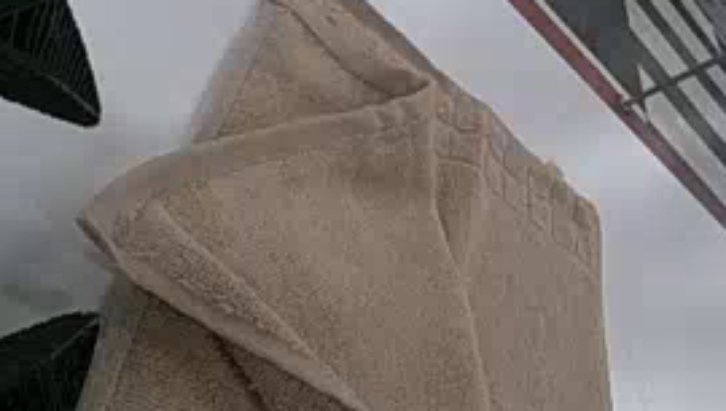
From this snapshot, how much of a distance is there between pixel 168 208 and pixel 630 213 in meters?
0.490

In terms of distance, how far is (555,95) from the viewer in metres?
0.560

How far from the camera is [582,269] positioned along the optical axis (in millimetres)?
458

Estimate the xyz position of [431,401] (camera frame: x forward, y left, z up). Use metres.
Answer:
(0.283, -0.032, -0.095)

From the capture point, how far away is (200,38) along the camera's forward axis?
275mm

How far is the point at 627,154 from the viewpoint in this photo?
0.639 metres

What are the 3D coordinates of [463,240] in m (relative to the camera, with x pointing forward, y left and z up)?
(0.355, -0.059, -0.021)

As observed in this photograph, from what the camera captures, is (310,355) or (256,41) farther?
(256,41)

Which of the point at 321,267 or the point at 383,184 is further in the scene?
the point at 383,184

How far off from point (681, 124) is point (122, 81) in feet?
14.981

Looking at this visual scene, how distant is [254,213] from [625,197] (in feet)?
1.485

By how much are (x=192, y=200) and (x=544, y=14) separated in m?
3.346

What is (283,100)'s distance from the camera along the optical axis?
0.293m

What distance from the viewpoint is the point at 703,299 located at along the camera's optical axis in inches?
24.76

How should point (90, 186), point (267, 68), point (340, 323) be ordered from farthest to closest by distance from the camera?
1. point (267, 68)
2. point (340, 323)
3. point (90, 186)

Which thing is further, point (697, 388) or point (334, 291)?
point (697, 388)

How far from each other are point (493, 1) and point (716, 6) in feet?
25.509

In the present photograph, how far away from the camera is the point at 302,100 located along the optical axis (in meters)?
0.302

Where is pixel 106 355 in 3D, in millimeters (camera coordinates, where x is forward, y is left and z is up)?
(189, 87, -51)

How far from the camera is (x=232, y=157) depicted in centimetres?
24.1

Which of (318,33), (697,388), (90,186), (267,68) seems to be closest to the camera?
(90,186)

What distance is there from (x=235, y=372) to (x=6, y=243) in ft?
0.307

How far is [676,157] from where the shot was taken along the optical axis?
12.470 feet
